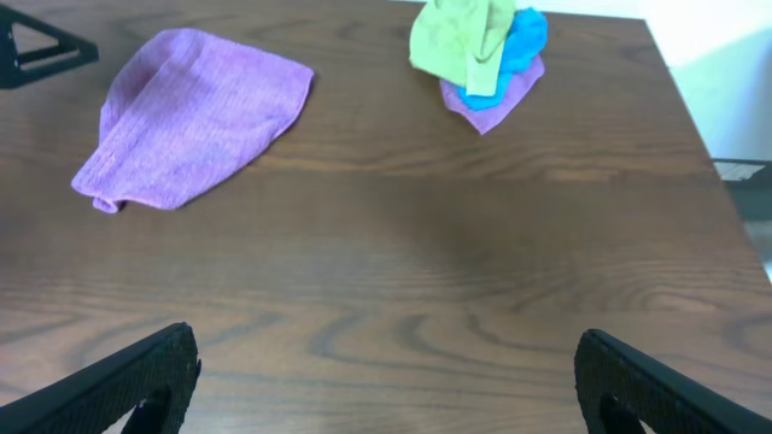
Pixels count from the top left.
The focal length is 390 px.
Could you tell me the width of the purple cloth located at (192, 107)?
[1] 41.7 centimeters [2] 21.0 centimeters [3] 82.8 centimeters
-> 2
